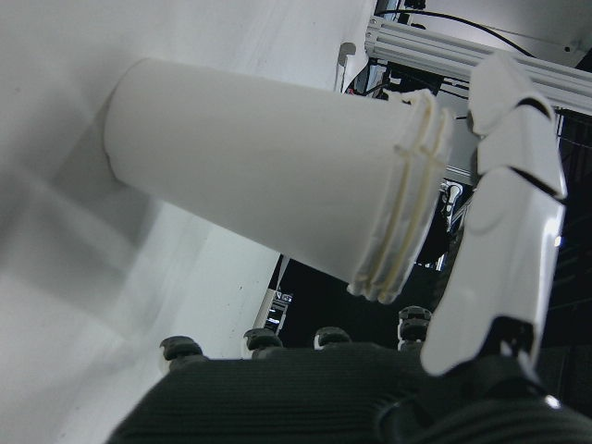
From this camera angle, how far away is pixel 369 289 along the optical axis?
150 mm

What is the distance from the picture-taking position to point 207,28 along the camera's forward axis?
210mm

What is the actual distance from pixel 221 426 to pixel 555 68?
822mm

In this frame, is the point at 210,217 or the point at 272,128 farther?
the point at 210,217

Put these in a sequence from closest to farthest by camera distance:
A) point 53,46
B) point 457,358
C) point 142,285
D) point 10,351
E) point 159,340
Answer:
point 457,358 → point 53,46 → point 10,351 → point 142,285 → point 159,340

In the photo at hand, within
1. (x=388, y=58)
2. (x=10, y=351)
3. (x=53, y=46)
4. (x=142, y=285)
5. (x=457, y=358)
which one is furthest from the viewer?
(x=388, y=58)

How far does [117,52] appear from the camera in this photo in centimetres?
15.2

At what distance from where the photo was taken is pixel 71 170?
14.9cm

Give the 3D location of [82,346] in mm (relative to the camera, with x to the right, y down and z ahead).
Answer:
(-96, 54, 192)

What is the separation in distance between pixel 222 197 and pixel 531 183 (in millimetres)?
99

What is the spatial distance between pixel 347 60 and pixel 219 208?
537 millimetres

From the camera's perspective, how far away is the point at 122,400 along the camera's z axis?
0.824 feet

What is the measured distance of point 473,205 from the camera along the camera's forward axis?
88 millimetres

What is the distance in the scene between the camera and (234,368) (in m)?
0.091

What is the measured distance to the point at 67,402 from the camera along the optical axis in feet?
0.637

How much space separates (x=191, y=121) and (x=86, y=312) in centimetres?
9.9

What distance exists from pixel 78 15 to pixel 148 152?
47 mm

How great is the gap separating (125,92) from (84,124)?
0.020 metres

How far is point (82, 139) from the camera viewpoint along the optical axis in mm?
150

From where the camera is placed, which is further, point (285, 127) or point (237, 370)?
point (285, 127)

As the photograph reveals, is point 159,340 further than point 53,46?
Yes

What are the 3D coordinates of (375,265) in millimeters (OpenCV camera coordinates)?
(26, 13, 142)

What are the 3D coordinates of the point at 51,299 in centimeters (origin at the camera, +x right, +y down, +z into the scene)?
(-9.2, 2.8, 16.0)
